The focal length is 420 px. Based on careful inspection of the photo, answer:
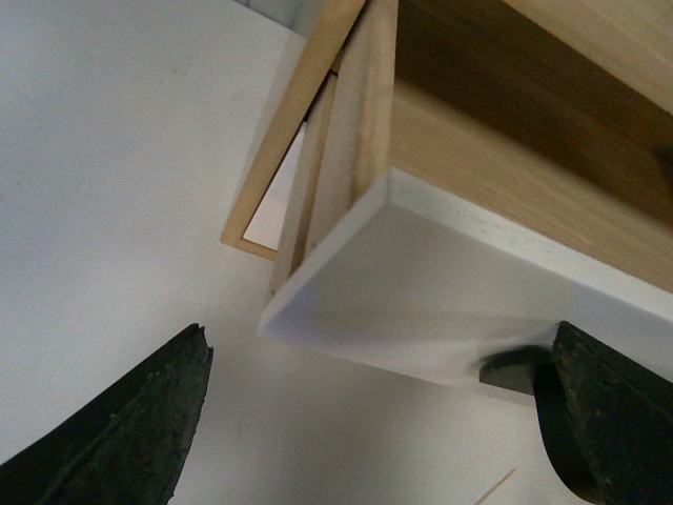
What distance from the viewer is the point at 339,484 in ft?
0.778

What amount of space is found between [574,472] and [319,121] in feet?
0.424

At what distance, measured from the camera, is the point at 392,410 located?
0.902ft

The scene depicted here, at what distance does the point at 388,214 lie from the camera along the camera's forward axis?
0.067m

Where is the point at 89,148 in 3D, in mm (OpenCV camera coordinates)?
(-159, -71, 268)

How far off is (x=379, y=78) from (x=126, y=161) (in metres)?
0.224

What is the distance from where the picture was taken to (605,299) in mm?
87

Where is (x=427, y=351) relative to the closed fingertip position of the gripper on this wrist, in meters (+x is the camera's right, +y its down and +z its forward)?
(0.015, 0.008, 0.016)

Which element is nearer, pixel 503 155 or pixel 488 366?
pixel 488 366

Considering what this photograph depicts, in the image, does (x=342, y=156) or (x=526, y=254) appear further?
(x=342, y=156)

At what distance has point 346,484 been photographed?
23.9 cm

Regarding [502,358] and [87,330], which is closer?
[502,358]

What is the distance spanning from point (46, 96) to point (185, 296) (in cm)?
16.5

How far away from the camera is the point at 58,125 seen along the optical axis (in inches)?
10.46

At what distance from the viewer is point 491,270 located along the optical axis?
0.080 metres

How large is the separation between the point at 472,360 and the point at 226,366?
0.528ft

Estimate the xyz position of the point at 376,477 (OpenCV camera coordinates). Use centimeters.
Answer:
(2.4, 13.0, 24.9)

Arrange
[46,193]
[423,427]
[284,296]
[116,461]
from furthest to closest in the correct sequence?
[423,427] > [46,193] > [284,296] > [116,461]

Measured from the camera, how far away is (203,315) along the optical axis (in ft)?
0.816

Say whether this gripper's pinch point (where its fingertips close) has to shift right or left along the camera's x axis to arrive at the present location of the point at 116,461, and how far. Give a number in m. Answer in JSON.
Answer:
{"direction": "left", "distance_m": 0.045}

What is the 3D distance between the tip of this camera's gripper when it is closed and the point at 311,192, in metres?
0.050

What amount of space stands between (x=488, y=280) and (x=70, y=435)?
0.077 m

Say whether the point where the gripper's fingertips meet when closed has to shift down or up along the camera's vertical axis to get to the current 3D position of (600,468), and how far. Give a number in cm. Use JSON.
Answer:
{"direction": "down", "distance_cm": 2.4}

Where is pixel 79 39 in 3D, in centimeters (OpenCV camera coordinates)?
(-18.9, -16.1, 30.6)

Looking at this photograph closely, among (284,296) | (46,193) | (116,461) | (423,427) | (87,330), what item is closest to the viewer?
(116,461)

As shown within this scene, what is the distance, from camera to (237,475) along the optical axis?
0.711 ft

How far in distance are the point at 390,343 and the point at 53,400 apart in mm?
177
